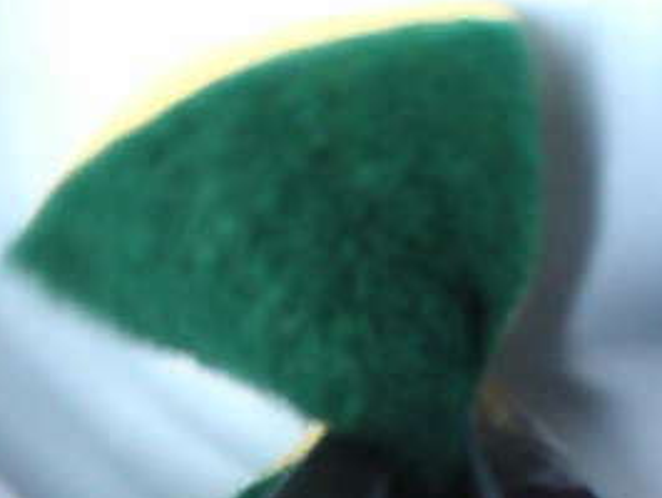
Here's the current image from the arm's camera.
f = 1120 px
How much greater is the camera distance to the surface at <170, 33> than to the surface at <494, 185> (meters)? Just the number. 0.028
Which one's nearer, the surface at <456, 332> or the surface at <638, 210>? surface at <456, 332>
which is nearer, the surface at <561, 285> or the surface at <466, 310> surface at <466, 310>
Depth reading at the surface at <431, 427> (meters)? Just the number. 0.119
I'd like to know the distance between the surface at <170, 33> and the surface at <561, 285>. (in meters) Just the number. 0.071
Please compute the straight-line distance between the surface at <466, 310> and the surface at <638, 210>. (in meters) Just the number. 0.044
